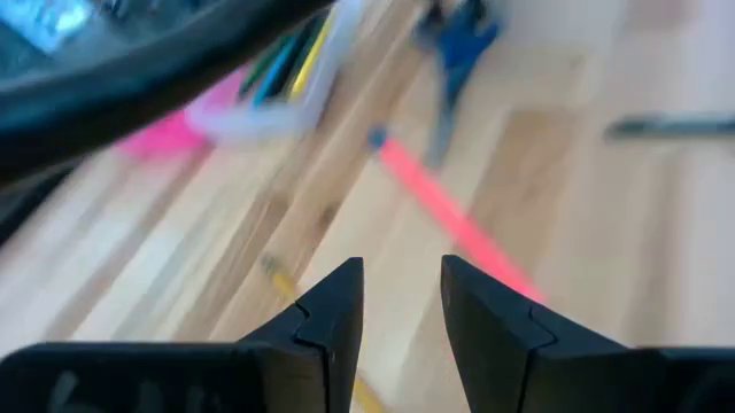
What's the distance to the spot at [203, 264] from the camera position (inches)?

11.5

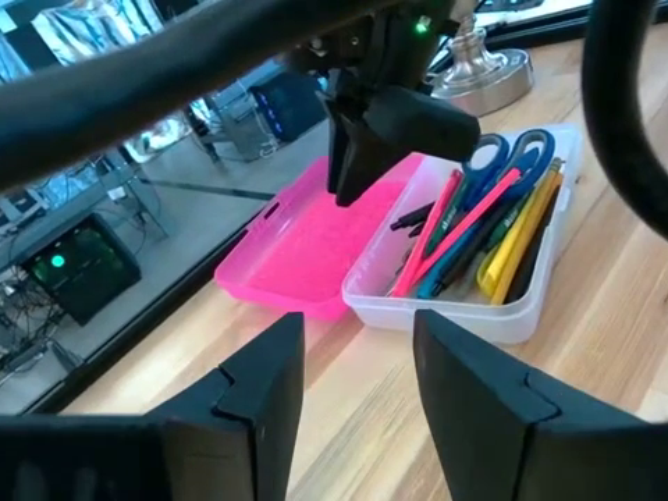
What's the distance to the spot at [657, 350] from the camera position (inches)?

9.4

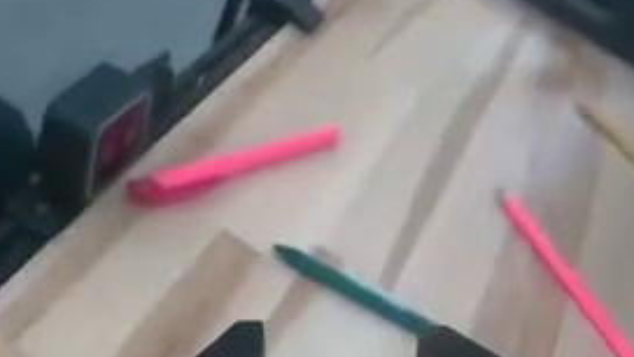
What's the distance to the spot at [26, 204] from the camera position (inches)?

13.1

